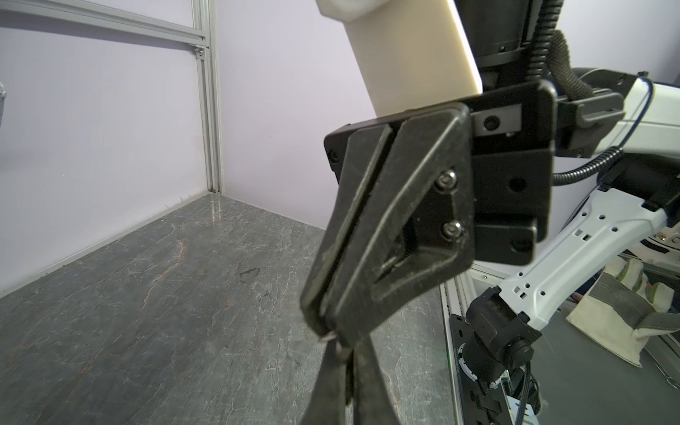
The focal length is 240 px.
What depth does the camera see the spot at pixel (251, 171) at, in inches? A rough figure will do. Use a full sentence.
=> The spot at pixel (251, 171) lies at roughly 29 inches from the camera.
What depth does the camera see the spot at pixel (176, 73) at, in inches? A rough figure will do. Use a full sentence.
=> The spot at pixel (176, 73) lies at roughly 23 inches from the camera.
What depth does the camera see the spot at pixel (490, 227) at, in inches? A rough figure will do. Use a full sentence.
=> The spot at pixel (490, 227) lies at roughly 4 inches from the camera.
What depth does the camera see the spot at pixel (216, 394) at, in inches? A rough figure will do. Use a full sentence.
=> The spot at pixel (216, 394) lies at roughly 13 inches from the camera.
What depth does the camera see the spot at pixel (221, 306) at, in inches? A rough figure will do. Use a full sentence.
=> The spot at pixel (221, 306) lies at roughly 17 inches from the camera.
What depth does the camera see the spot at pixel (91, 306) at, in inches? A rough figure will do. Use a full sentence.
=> The spot at pixel (91, 306) lies at roughly 15 inches from the camera.
